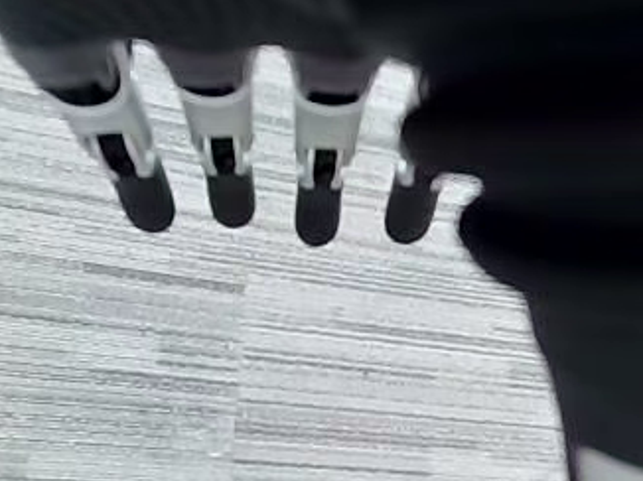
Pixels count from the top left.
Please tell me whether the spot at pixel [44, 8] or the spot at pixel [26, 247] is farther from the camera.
the spot at pixel [26, 247]
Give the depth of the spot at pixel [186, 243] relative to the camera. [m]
0.620 m
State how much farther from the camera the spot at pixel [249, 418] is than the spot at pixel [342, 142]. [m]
0.417 m
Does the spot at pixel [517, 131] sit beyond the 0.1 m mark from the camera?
no
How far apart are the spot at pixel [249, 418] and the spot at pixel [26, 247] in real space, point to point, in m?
0.272 m
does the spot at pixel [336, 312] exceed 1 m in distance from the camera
no
